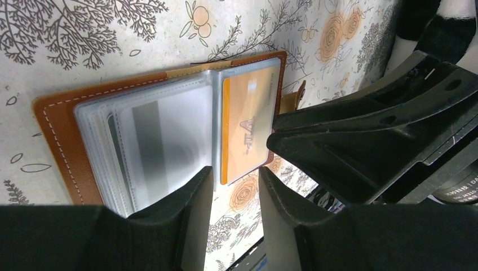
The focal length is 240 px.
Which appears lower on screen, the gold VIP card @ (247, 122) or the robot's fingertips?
the robot's fingertips

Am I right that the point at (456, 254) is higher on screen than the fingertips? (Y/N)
N

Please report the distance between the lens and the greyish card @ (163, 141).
13 cm

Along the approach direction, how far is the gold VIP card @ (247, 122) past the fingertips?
4 cm

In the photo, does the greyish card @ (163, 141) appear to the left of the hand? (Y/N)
Y

